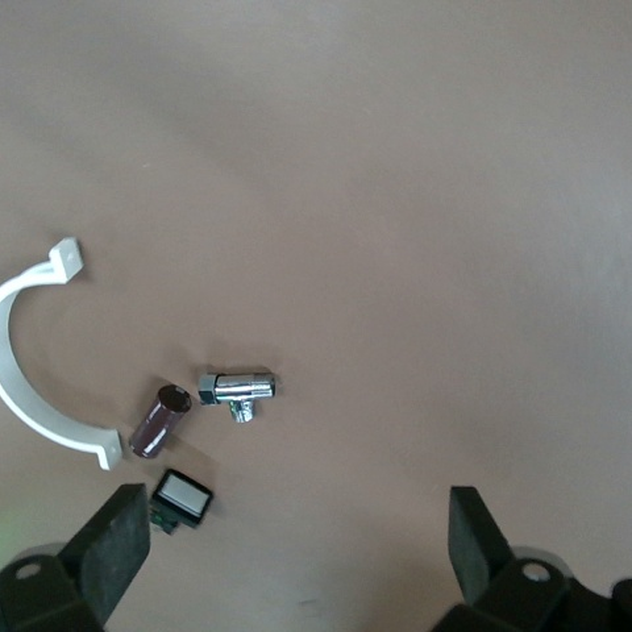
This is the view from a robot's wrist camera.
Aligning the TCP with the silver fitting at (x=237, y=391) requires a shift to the left.
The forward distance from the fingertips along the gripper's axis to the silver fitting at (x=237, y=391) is 0.23 meters.
